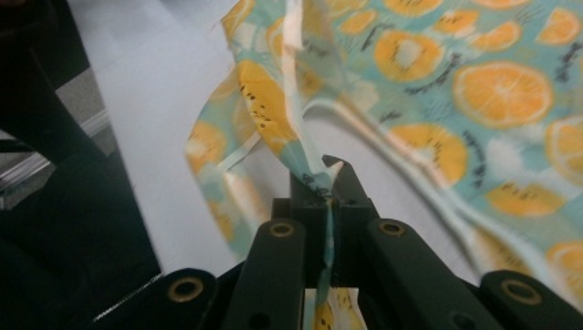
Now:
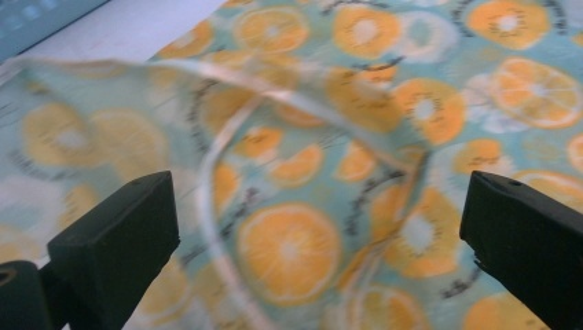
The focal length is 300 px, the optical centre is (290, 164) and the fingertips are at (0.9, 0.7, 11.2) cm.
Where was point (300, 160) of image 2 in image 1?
[499, 32]
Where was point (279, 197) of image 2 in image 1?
[484, 58]
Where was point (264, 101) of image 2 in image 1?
out of view
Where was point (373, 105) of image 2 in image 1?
out of view
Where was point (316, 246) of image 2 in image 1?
[528, 89]
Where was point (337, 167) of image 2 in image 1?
[539, 35]
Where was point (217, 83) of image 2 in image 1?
out of view
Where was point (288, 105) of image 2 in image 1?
out of view
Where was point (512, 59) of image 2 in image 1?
out of view
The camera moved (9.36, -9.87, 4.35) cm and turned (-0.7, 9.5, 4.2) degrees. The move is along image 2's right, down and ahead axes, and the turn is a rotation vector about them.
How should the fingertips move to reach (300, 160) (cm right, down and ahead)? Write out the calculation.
In image 1: (499, 32)
Lens distortion: small
Without the rotation = (499, 32) rotated by (0.7, -9.5, -4.2) degrees = (424, 28)
Shift in y = 28 - 160 = -132 px
Pixels from centre = 28 - 164 = -136 px
Depth = (focal length × move down - pixels from centre × move ahead) / shift = (300 × (-9.87) - (-136) × 4.35) / (-132) = (-2961 - (-591.6)) / (-132) = -2369.4 / (-132) = 17.9 cm
Right of the camera = (x - centre x) × depth / focal length = (300 - 290) × 17.9 / 300 = 0.6 cm
Down from the camera = (y - centre y) × depth / focal length = (160 - 164) × 17.9 / 300 = -0.2 cm
From the fingertips = (right, down, depth) - fingertips = (0.6, -0.2, 17.9) - (0.9, 0.7, 11.2) = (-0.3, -0.9, 6.7) cm
Would the fingertips close on that exact spot? no
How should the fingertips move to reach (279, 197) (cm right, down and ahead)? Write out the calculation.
In image 1: (484, 58)
Lens distortion: small
Without the rotation = (484, 58) rotated by (0.7, -9.5, -4.2) degrees = (413, 52)
Shift in y = 52 - 197 = -145 px
Pixels from centre = 52 - 164 = -112 px
Depth = (focal length × move down - pixels from centre × move ahead) / shift = (300 × (-9.87) - (-112) × 4.35) / (-145) = (-2961 - (-487.2)) / (-145) = -2473.8 / (-145) = 17.1 cm
Right of the camera = (x - centre x) × depth / focal length = (279 - 290) × 17.1 / 300 = -0.6 cm
Down from the camera = (y - centre y) × depth / focal length = (197 - 164) × 17.1 / 300 = 1.9 cm
From the fingertips = (right, down, depth) - fingertips = (-0.6, 1.9, 17.1) - (0.9, 0.7, 11.2) = (-1.5, 1.2, 5.9) cm
Would the fingertips close on that exact spot? no
